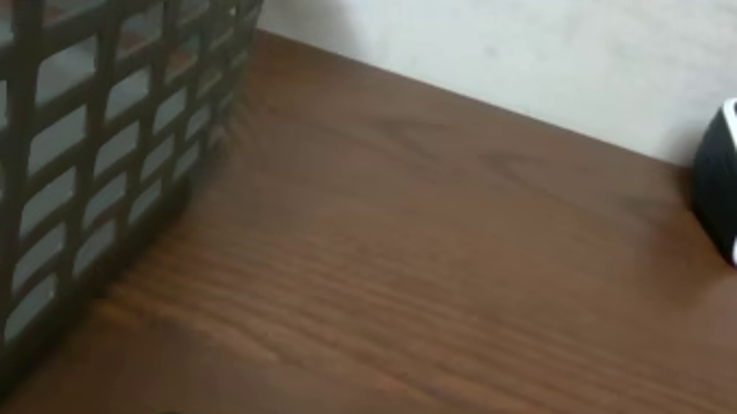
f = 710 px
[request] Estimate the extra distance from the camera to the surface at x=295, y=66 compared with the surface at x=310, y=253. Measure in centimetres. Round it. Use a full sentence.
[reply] Subtracting the depth of the surface at x=310, y=253 from that of the surface at x=295, y=66 gives 19 cm.
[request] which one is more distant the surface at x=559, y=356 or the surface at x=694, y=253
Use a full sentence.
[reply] Measured from the camera, the farther of the surface at x=559, y=356 and the surface at x=694, y=253 is the surface at x=694, y=253.
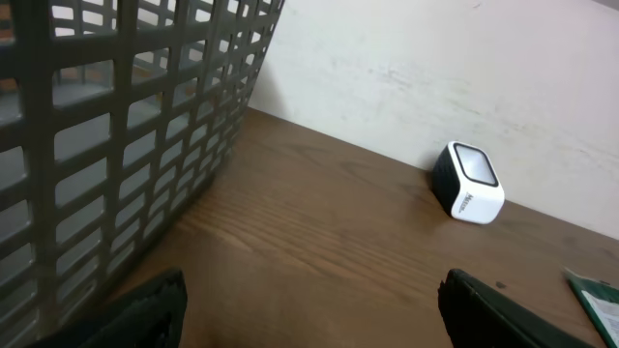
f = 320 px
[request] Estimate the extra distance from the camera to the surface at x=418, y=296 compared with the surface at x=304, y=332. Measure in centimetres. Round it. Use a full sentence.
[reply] Subtracting the depth of the surface at x=304, y=332 from that of the surface at x=418, y=296 gives 8 cm.
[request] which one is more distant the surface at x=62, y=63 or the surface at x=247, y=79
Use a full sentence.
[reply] Measured from the camera, the farther of the surface at x=62, y=63 and the surface at x=247, y=79 is the surface at x=247, y=79.
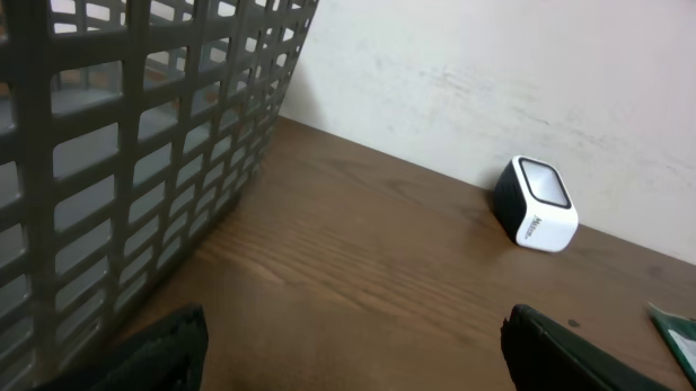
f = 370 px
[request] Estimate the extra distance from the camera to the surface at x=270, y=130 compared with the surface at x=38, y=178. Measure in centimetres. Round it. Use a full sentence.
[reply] Subtracting the depth of the surface at x=38, y=178 from that of the surface at x=270, y=130 gives 25 cm.
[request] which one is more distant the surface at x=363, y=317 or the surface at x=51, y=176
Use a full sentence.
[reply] Measured from the camera, the farther of the surface at x=363, y=317 and the surface at x=51, y=176 is the surface at x=363, y=317.
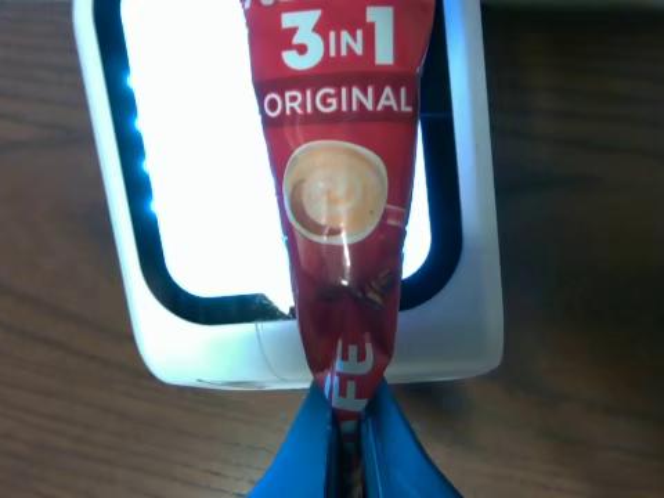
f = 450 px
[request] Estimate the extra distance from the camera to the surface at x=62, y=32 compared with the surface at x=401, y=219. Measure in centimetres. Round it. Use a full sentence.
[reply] Subtracting the depth of the surface at x=401, y=219 from that of the surface at x=62, y=32 gives 14 cm.
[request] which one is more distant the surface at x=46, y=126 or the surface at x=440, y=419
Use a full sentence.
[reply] Measured from the camera, the farther of the surface at x=46, y=126 and the surface at x=440, y=419 is the surface at x=46, y=126.
